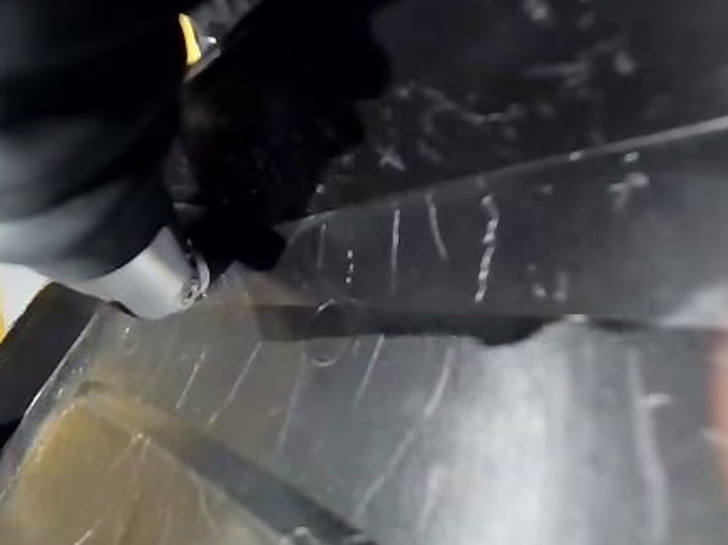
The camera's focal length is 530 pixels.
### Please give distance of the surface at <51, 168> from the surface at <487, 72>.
6.0 cm

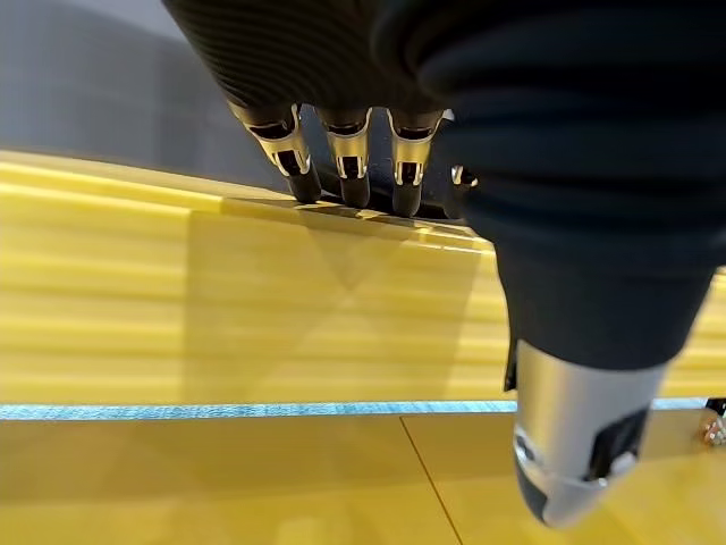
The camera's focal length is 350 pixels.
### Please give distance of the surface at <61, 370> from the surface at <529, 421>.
13.3 cm

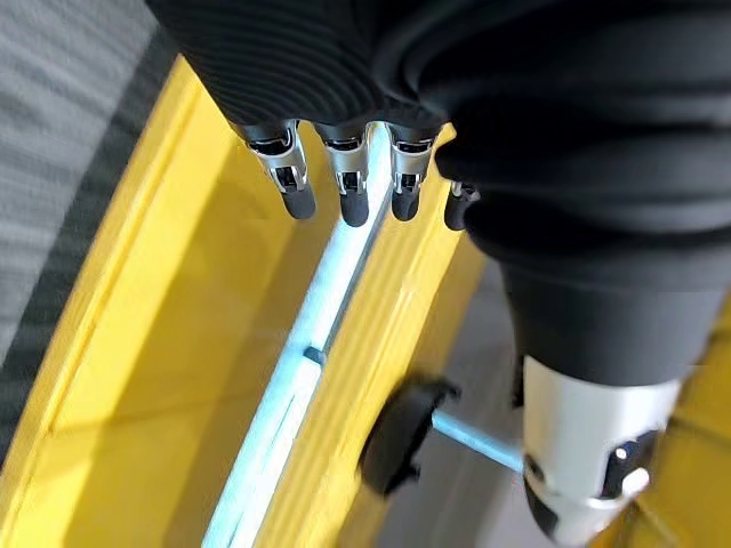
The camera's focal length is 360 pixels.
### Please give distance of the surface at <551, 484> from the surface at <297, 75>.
10.6 cm

